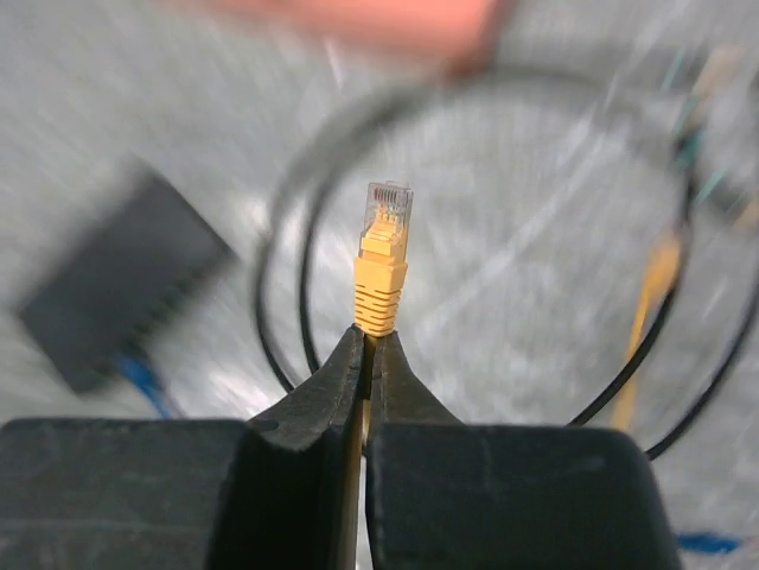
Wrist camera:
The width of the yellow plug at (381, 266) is 14 millimetres.
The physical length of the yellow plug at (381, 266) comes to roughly 44 millimetres.
